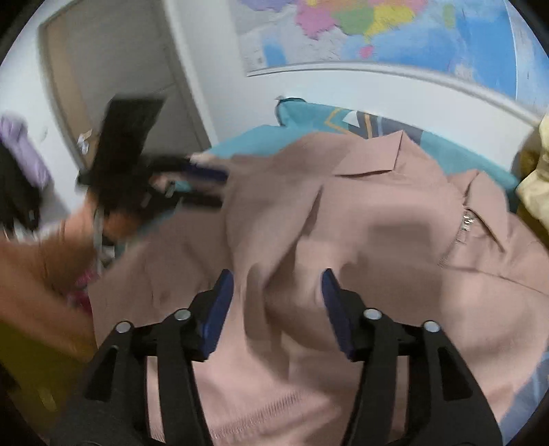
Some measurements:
lens-to-pixel <276, 96> distance: 23.3 in
pixel <210, 151> observed depth: 19.7 in
true distance pixel <305, 77> to pixel <229, 50>: 17.8 in
range to pixel <207, 371>: 5.7 in
line length pixel <207, 371> to pixel <348, 61>: 21.0 in
